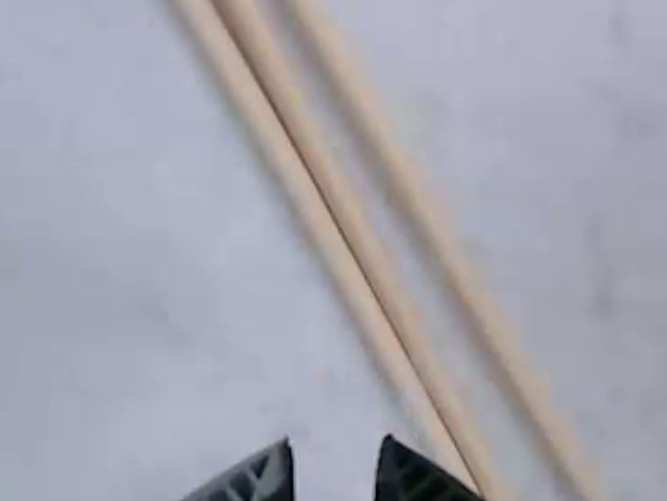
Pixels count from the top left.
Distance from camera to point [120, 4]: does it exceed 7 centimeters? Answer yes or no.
yes
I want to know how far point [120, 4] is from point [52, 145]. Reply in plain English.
distance from point [120, 4] to point [52, 145] is roughly 3.2 centimeters
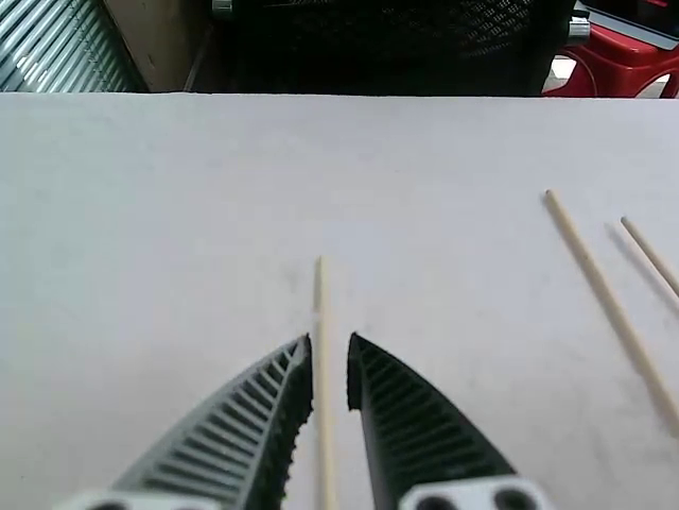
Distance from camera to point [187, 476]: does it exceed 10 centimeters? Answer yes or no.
no
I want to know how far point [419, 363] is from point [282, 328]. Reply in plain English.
distance from point [419, 363] to point [282, 328] is roughly 7.2 centimeters
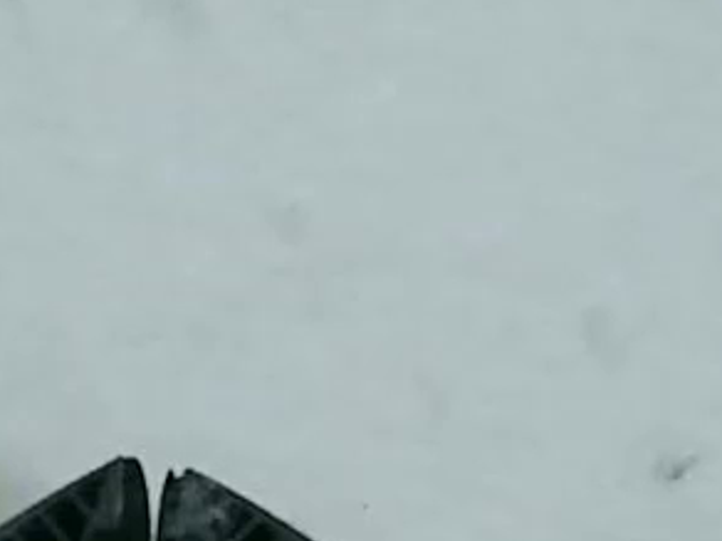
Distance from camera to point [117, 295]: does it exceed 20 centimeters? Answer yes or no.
no
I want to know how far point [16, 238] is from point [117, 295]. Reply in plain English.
distance from point [16, 238] to point [117, 295] is roughly 1.6 centimeters
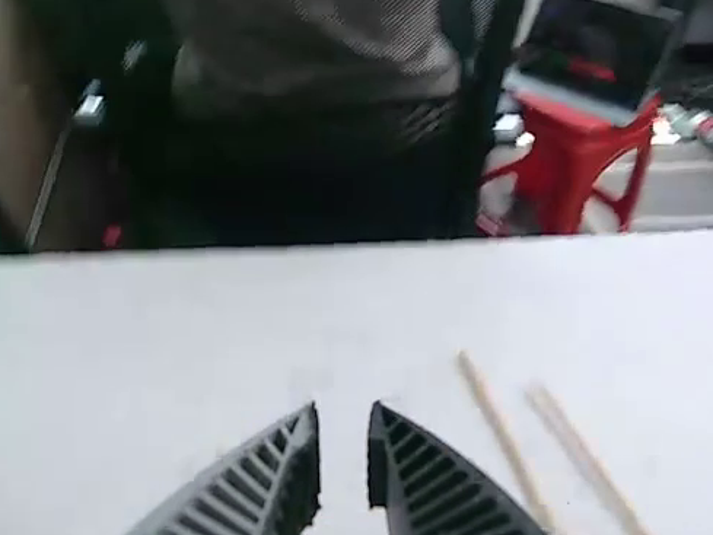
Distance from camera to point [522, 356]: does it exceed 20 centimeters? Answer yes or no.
yes
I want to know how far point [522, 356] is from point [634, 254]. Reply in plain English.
distance from point [522, 356] to point [634, 254] is roughly 11.0 centimeters
